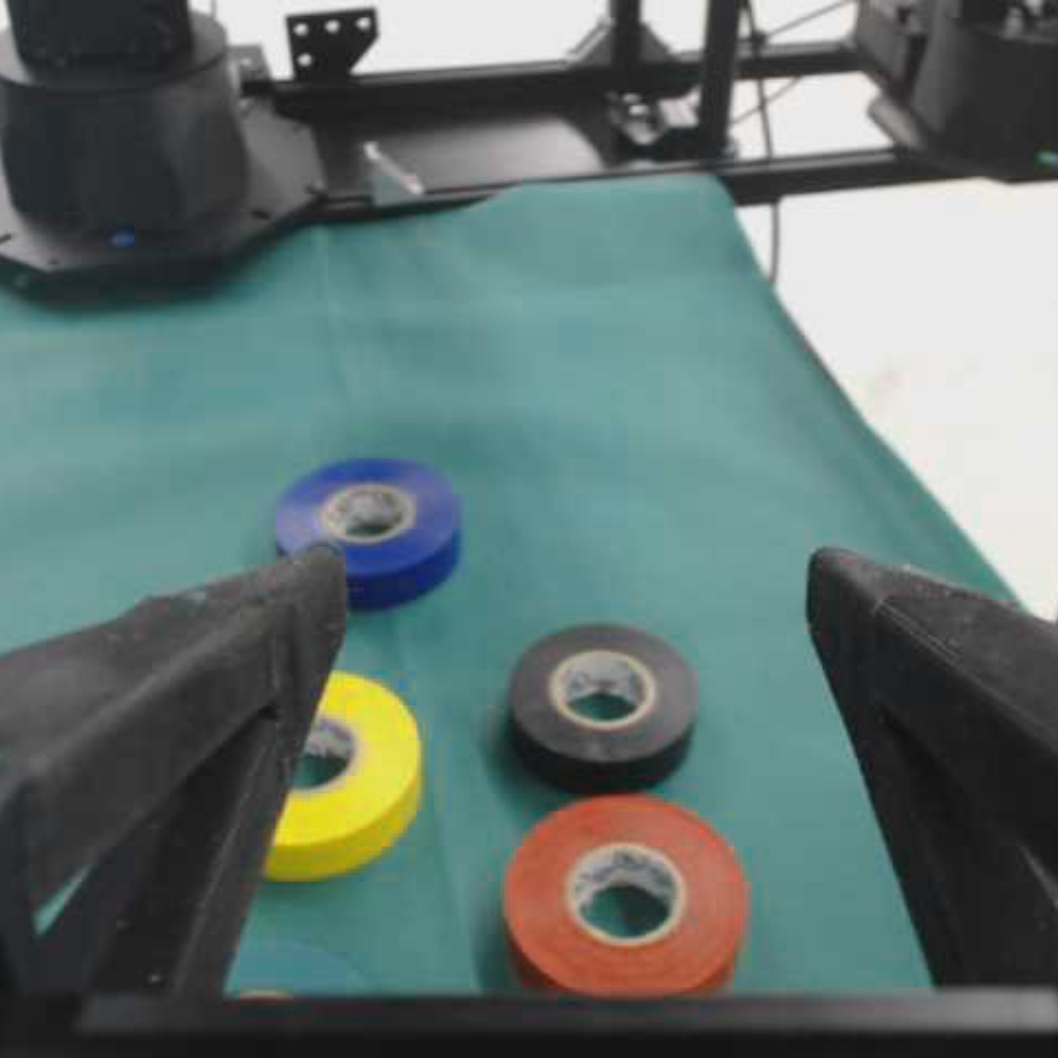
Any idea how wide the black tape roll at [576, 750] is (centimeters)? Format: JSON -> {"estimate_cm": 6.4}
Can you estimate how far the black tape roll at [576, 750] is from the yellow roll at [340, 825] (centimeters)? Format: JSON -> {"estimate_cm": 8.1}
